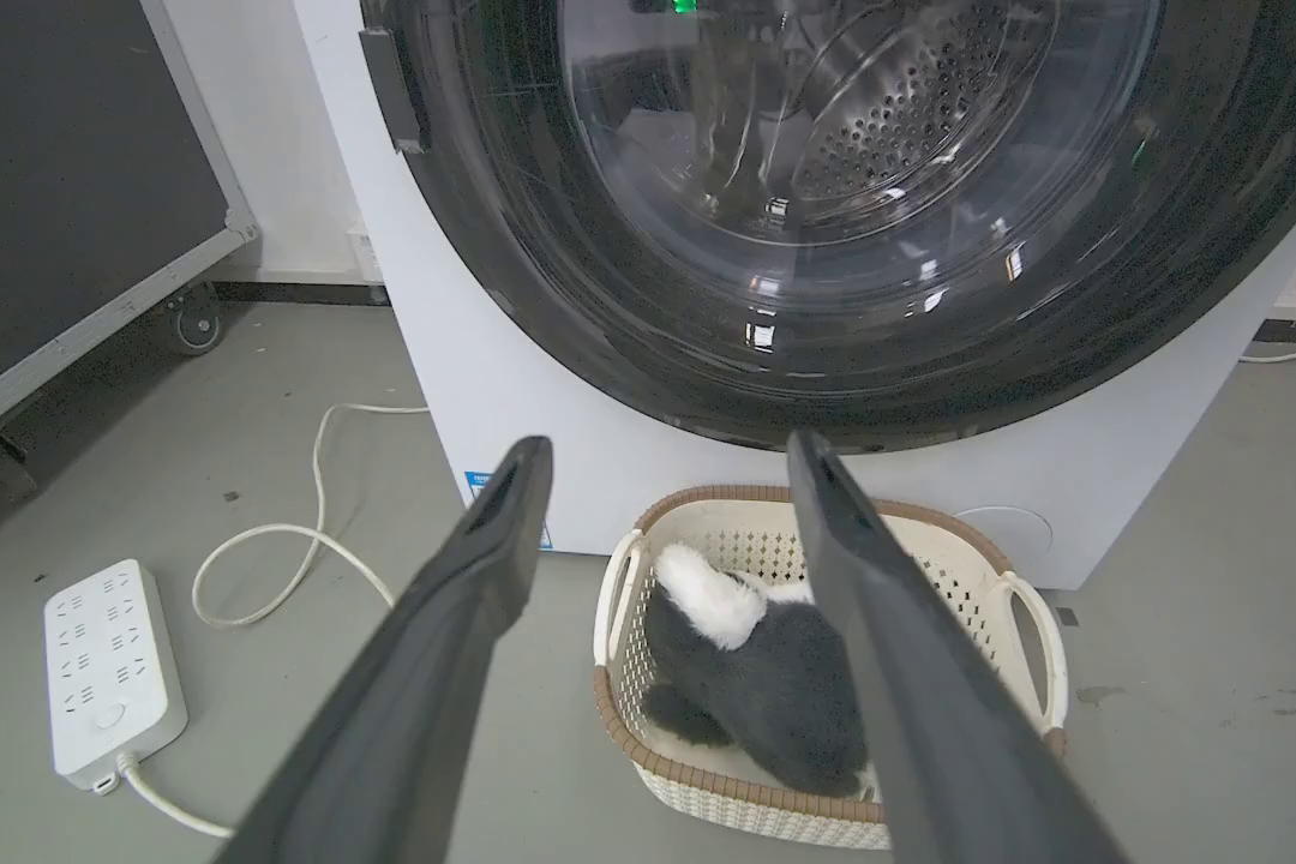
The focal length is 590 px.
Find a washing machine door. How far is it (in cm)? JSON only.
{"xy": [858, 240], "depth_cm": 40.5}
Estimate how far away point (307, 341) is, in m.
1.04
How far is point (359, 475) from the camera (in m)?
0.77
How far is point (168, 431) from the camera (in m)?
0.86
